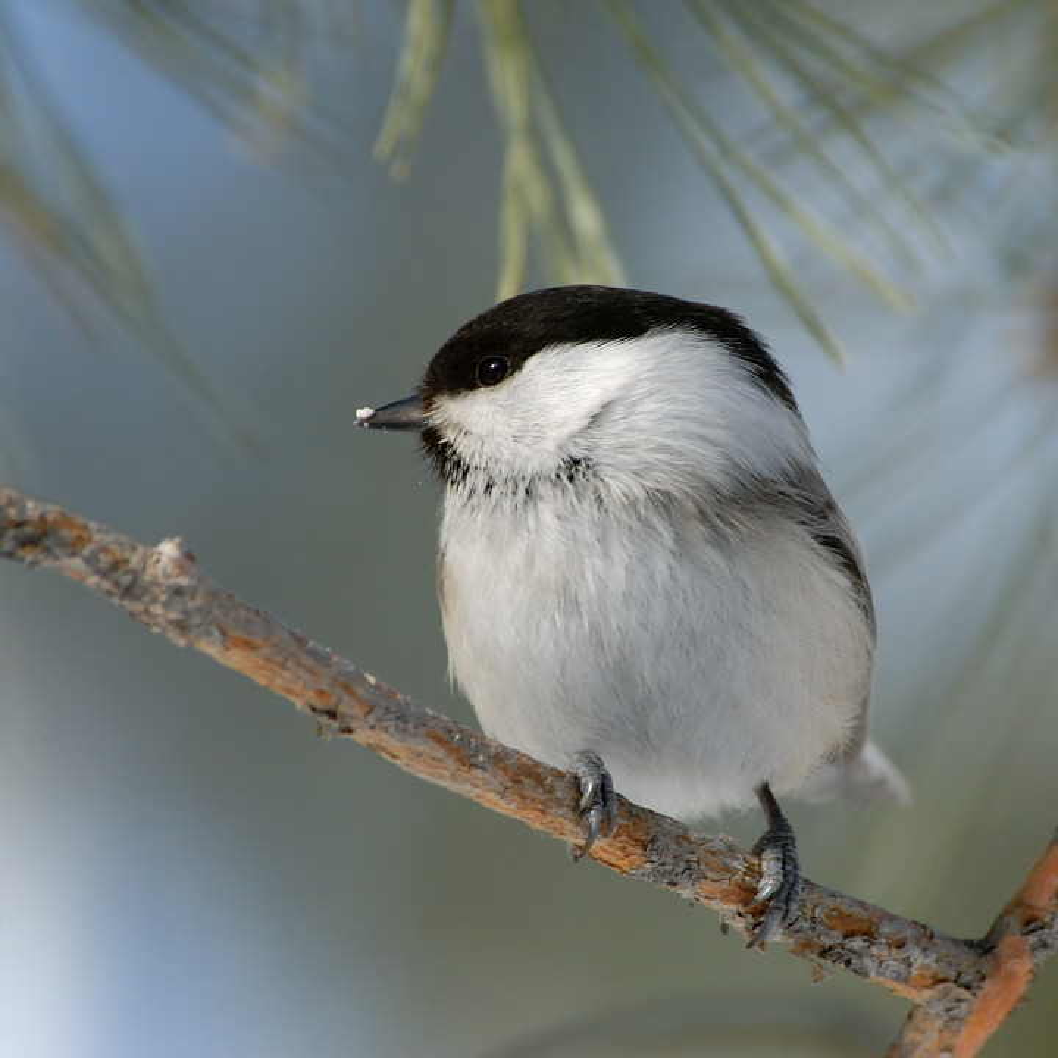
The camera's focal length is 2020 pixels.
camera to the small bird at 650,562 distance pls
A: 16 cm
B: 27 cm
B
Distance, the small bird at 650,562 to the spot at pixel 664,18?
A: 12 cm
B: 46 cm
C: 23 cm
A
which of the spot at pixel 551,738 and the spot at pixel 664,18 does the camera see from farther away
A: the spot at pixel 551,738
B: the spot at pixel 664,18
B
If I'm looking through this camera, how far away is the spot at pixel 606,725?
A: 41 cm
B: 85 cm
C: 59 cm
D: 28 cm
D
depth from camera for the spot at pixel 811,623
A: 42 cm
B: 28 cm
B
Any idea how far the spot at pixel 811,623 is from the spot at pixel 551,738?
A: 2 cm
B: 4 cm
C: 3 cm
D: 6 cm
B
